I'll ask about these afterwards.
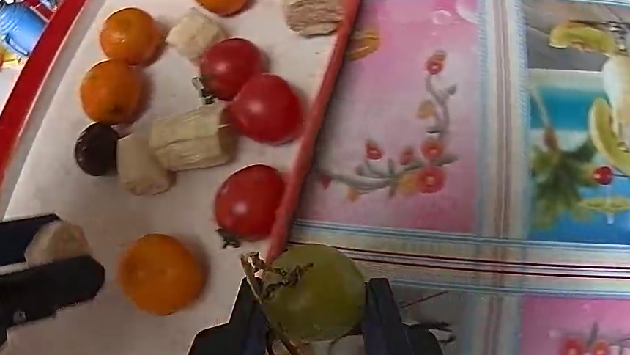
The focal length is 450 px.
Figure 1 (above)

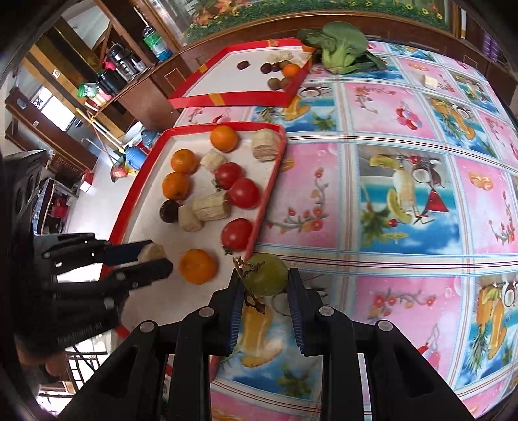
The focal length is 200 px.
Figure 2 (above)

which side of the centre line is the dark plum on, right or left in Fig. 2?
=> left
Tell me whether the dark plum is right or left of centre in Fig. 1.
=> left
